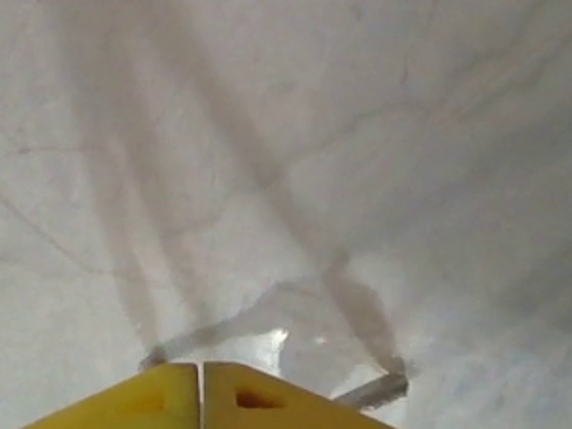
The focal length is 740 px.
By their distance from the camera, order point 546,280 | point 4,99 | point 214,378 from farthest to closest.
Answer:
point 4,99 > point 546,280 > point 214,378

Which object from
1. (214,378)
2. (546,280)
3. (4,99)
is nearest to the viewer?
(214,378)

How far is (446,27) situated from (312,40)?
1.9cm

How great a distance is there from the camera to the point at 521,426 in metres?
0.118

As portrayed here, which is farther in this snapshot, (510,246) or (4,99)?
(4,99)

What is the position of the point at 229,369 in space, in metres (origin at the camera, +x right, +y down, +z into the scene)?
(-0.007, 0.018, 0.090)

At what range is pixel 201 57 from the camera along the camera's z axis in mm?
116

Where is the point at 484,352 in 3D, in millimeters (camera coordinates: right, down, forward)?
(28, 20, 116)

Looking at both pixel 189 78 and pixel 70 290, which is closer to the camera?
pixel 189 78

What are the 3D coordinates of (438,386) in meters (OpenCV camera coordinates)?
(0.023, 0.026, 0.120)

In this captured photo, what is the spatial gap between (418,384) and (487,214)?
3.0 centimetres

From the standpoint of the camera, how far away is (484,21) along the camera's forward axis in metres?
0.101

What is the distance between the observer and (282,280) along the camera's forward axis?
0.123 meters

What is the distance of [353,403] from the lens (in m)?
0.126

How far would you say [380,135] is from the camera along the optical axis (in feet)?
0.362

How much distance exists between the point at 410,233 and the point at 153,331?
0.051 meters

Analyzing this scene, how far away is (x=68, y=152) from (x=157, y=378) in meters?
0.057

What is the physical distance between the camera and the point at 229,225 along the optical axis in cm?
12.4

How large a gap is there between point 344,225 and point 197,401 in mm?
44

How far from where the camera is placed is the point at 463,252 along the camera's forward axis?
0.112 meters

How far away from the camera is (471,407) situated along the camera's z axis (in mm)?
119

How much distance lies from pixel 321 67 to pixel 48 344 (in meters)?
0.080
